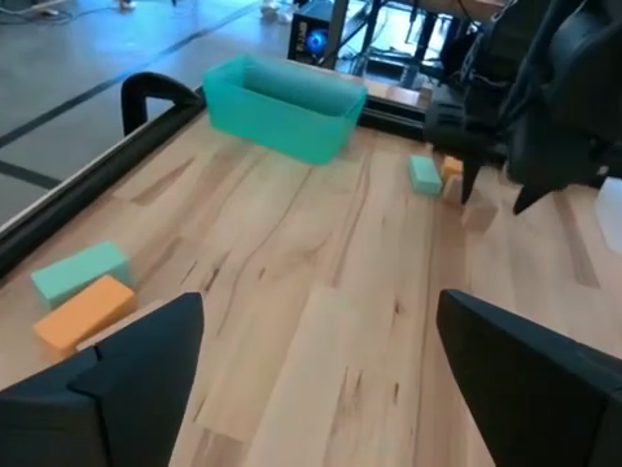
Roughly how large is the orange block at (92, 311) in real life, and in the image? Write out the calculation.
True size ≈ 6.0 cm
Edge pixels: (47, 344), (125, 287)
Size in the image = sqrt((125 - 47)^2 + (344 - 287)^2) = 97 px
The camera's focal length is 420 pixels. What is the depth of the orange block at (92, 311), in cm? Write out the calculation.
Depth = focal length * true size / size in the image = 420 * 6.0 / 97 = 26.0 cm
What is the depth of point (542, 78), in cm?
32.0
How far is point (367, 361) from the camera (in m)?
0.312
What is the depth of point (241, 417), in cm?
26.8
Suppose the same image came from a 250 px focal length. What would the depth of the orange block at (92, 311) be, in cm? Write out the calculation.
Depth = focal length * true size / size in the image = 250 * 6.0 / 97 = 15.5 cm
